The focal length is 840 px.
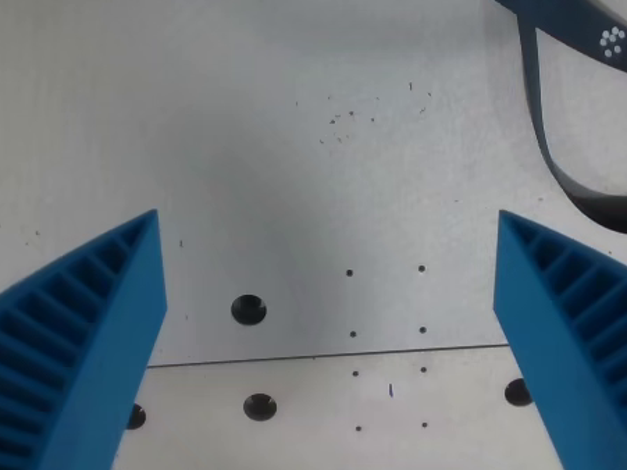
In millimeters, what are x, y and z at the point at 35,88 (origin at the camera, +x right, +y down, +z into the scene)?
(-124, -66, 380)

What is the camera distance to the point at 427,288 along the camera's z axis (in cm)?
42.7

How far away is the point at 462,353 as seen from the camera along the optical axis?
445mm

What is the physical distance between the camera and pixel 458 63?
0.374 meters

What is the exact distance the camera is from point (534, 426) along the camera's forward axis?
467 millimetres

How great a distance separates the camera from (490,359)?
44.6cm

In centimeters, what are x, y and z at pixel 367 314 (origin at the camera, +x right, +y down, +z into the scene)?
(2.8, 4.1, 43.4)

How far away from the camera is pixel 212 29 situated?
0.368 metres

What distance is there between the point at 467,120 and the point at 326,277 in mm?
106

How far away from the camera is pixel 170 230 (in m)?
0.412

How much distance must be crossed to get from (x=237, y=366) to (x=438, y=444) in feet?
0.402

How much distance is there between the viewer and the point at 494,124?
0.387 metres

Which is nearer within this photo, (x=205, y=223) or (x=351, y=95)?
(x=351, y=95)

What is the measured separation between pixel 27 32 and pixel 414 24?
6.63 inches

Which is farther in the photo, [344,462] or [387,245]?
[344,462]

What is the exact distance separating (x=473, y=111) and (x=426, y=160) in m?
0.032

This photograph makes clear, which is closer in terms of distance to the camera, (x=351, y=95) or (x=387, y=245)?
(x=351, y=95)

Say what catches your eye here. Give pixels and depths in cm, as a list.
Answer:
- pale grey metal table plate [232, 86]: 37.9 cm
- dark blue lanyard strap [622, 59]: 36.1 cm
